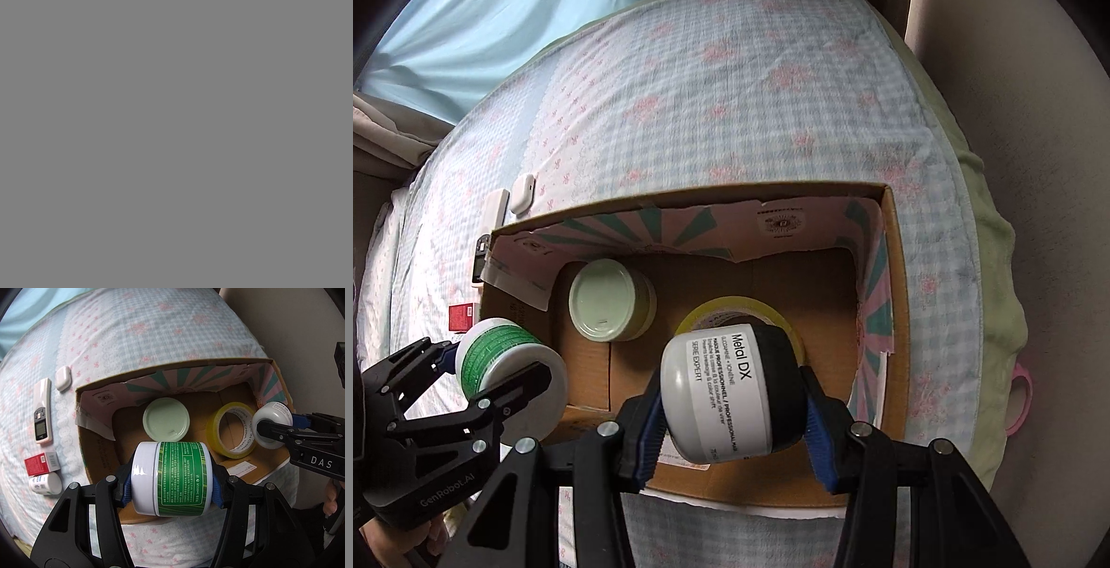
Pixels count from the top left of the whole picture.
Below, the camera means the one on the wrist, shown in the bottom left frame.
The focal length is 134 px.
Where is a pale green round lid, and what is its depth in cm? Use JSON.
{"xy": [166, 419], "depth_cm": 19.5}
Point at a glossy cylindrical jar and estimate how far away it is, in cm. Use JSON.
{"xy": [171, 478], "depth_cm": 7.9}
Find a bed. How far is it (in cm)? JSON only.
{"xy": [151, 341], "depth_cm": 25.3}
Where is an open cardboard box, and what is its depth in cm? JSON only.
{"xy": [99, 460], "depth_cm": 14.8}
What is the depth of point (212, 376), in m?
0.188
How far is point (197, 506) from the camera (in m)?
0.075
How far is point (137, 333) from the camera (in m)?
0.253
